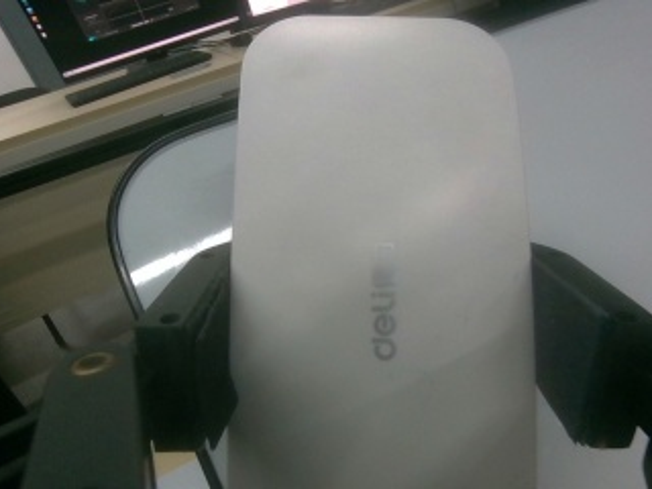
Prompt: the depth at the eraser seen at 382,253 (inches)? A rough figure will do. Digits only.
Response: 3

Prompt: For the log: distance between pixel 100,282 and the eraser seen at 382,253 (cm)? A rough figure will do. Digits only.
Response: 147

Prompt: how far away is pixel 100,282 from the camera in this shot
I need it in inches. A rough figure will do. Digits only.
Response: 54

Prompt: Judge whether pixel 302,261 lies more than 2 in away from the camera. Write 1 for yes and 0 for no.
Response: 1

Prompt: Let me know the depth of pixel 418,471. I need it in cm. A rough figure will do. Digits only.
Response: 8

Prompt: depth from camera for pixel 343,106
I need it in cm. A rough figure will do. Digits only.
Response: 9

